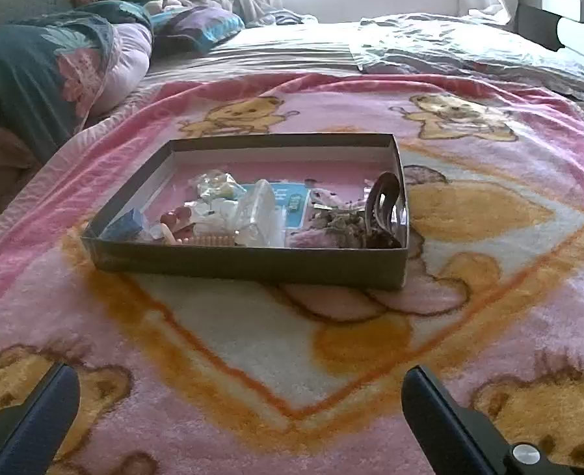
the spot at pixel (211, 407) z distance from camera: 23.2cm
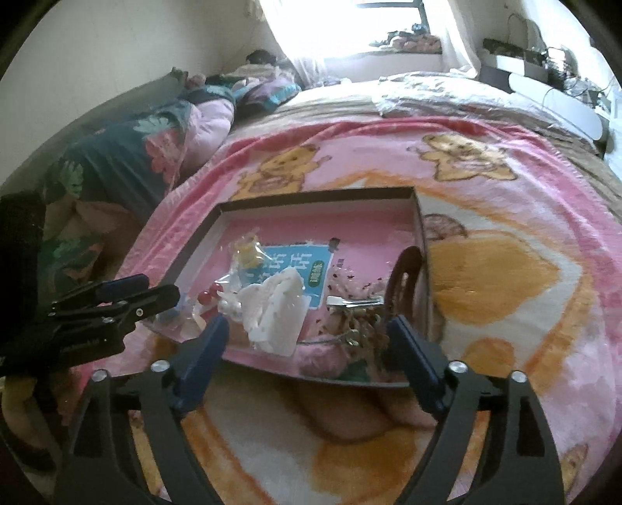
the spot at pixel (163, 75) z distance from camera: 129.5cm
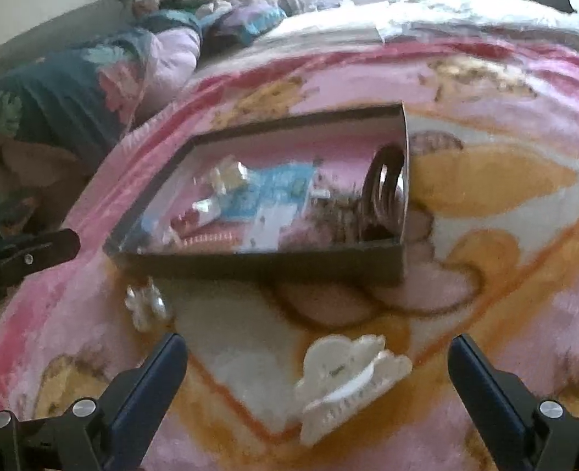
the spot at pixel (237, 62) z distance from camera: 98.2cm
